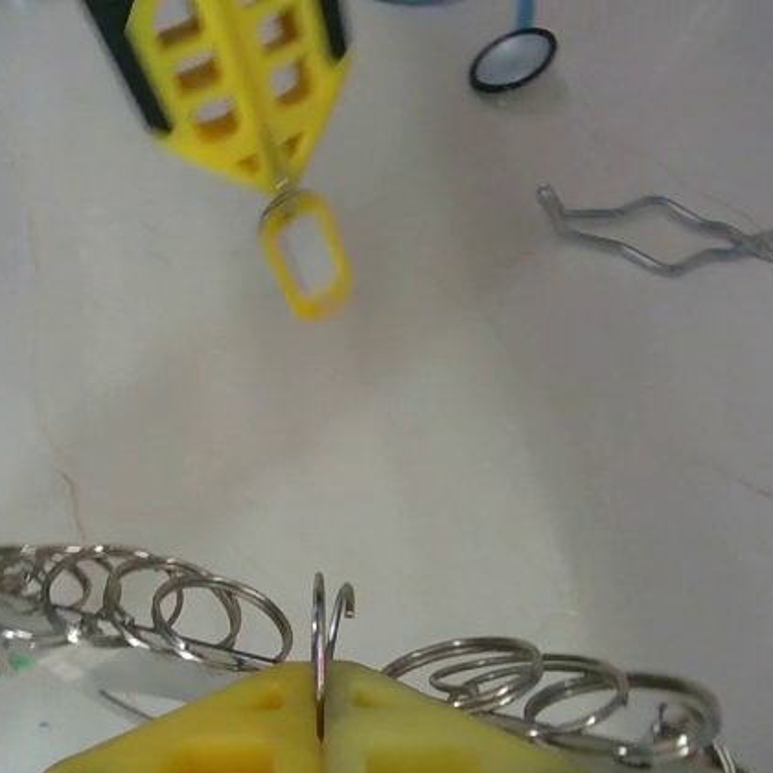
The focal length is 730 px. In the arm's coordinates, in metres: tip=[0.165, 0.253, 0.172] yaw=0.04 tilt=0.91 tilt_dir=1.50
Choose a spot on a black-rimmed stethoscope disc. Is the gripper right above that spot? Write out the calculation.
Black-rimmed stethoscope disc: pixel (521, 54)
Spot straight below the gripper: (246, 747)
Error right in the image ≈ 0.128 m
Error up in the image ≈ 0.336 m
Image right, in the arm's axes = (cos(yaw), sin(yaw)) = (cos(0.04), sin(0.04)) = (0.999, 0.040)
Image up, in the arm's axes = (-sin(yaw), cos(yaw)) = (-0.040, 0.999)
Move = error right * image right + error up * image up = 0.128 * (0.999, 0.040) + 0.336 * (-0.040, 0.999) = (0.114, 0.341) m
Goal = tip + move = (0.165, 0.253) + (0.114, 0.341) = (0.279, 0.594) m
Length of the move = sqrt(0.114^2 + 0.341^2) = 0.360 m
Lined up (within 0.02 m)? 0.360 >= 0.02, so no
